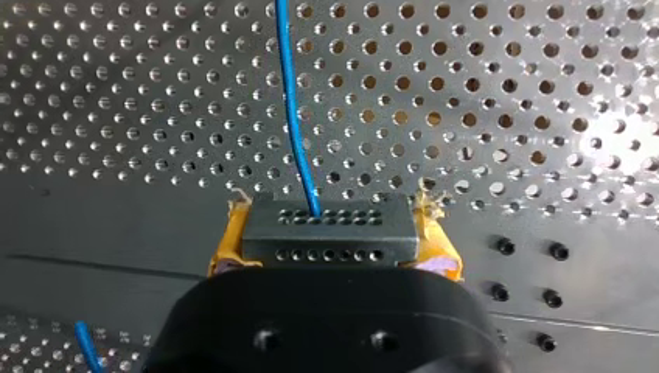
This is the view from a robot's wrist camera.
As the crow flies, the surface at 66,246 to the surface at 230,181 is 14.4 centimeters.
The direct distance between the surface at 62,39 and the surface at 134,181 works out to 10.5 centimeters.
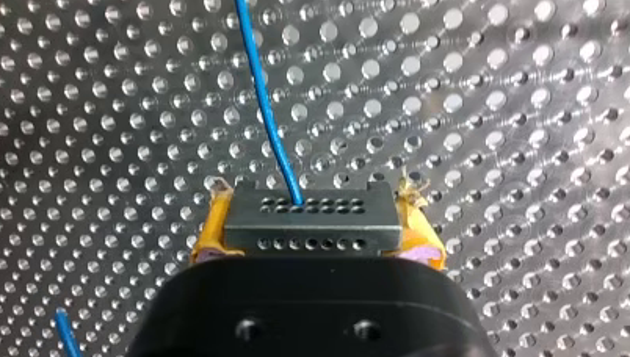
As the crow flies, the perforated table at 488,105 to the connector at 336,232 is 14.5 centimeters.
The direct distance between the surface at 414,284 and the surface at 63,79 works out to 27.1 centimeters.
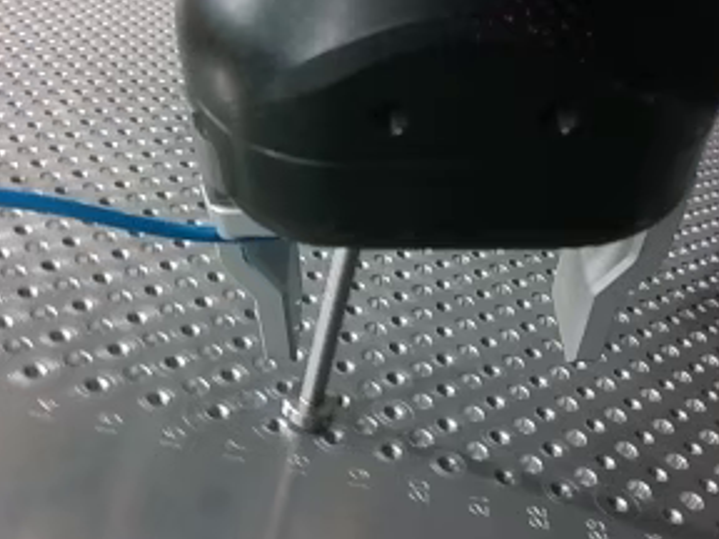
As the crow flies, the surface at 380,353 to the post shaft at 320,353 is 5.9 centimeters.
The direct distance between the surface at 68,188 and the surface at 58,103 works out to 10.2 centimeters.
